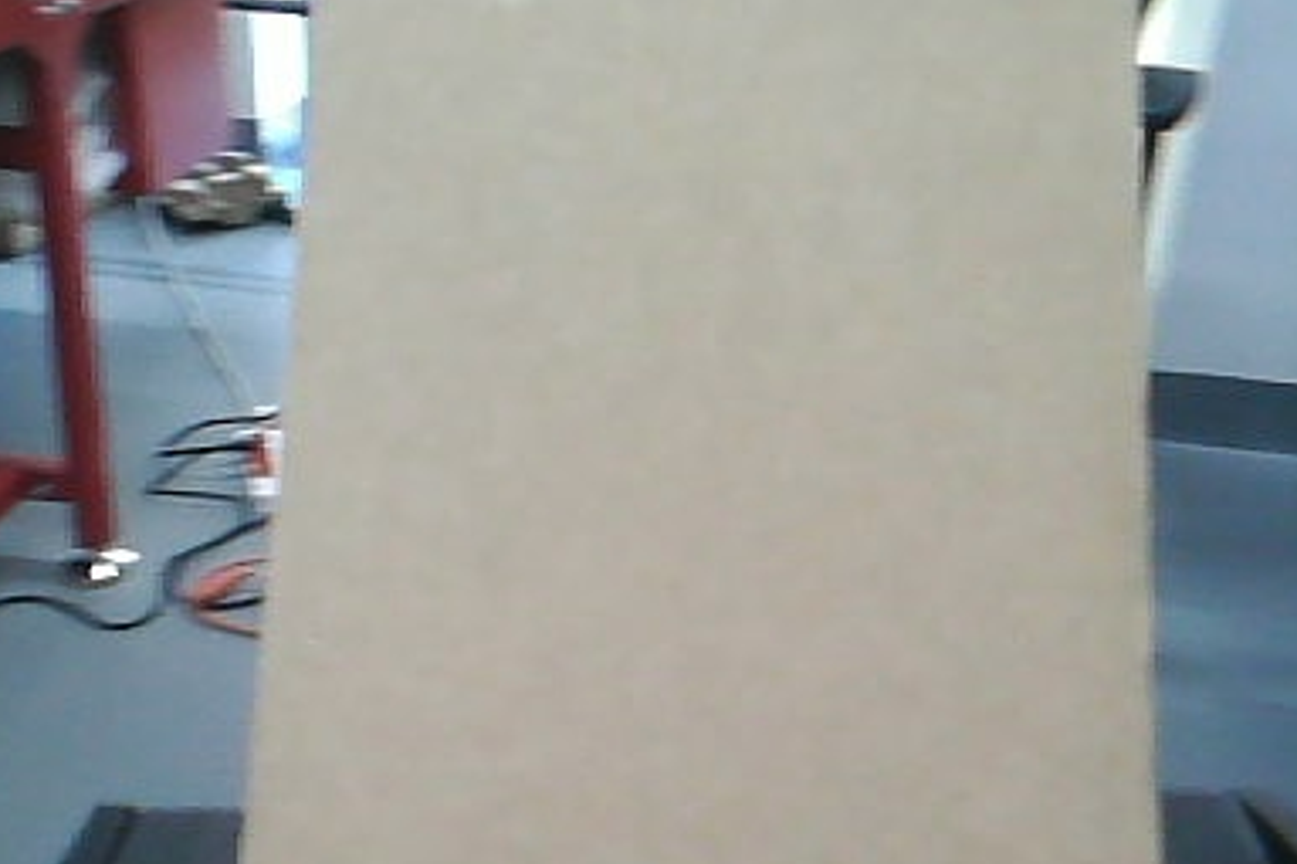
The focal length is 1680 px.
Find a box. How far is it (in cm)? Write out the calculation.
Pixel: (712, 547)
Opposite edges: (286, 508), (1149, 508)
Size in the image = 1149 - 286 = 863 px
Actual size ≈ 4.3 cm
Distance = focal length × actual size / size in the image = 1680 × 4.3 / 863 = 8.4 cm
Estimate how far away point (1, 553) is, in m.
2.081
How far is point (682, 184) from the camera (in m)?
0.087
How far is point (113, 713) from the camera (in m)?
1.805
